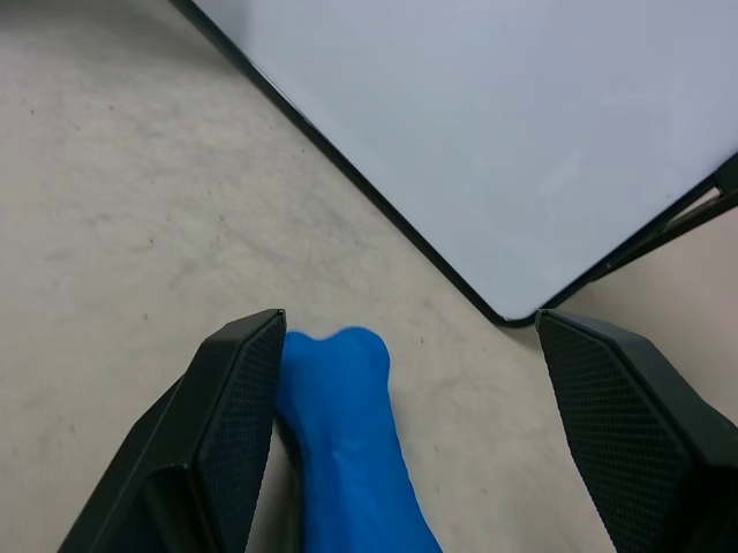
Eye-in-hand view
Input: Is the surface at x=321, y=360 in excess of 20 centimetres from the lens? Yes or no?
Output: no
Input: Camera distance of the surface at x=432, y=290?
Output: 20.0 centimetres
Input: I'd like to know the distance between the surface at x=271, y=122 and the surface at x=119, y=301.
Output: 12.3 centimetres
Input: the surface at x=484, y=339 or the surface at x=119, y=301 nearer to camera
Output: the surface at x=119, y=301
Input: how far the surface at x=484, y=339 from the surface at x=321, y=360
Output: 9.8 centimetres
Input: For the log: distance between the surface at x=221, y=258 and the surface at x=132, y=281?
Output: 3.1 centimetres
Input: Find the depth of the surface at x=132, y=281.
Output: 13.5 centimetres
